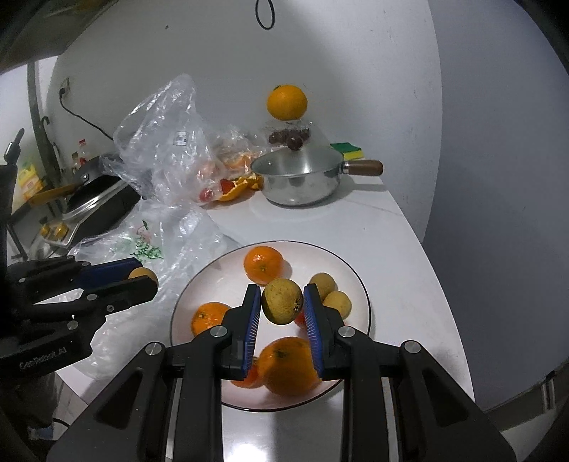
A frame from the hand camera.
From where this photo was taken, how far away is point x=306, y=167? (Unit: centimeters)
around 40.0 cm
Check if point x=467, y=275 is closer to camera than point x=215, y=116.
yes
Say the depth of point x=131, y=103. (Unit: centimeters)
around 55.0 cm
